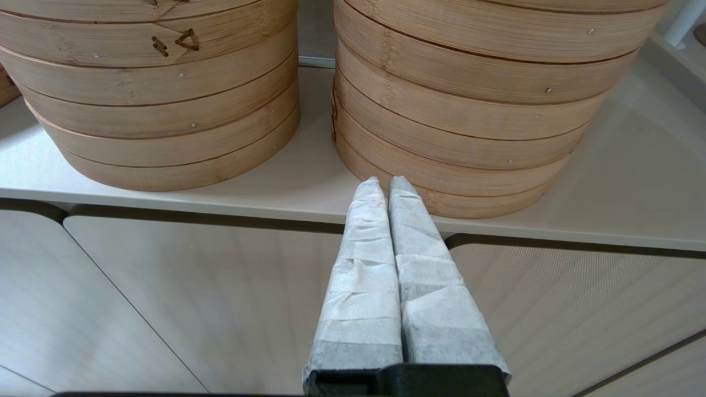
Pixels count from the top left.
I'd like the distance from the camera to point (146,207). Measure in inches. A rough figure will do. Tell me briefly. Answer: Relative to the camera, point (146,207) sits at a depth of 12 in.
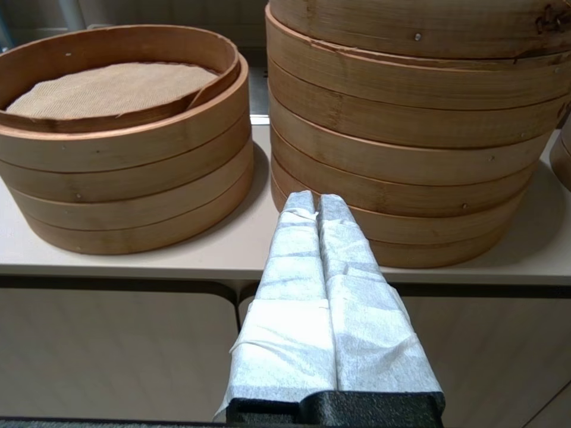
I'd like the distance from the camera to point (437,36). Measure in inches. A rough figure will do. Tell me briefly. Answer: Relative to the camera, point (437,36) sits at a depth of 9 in.
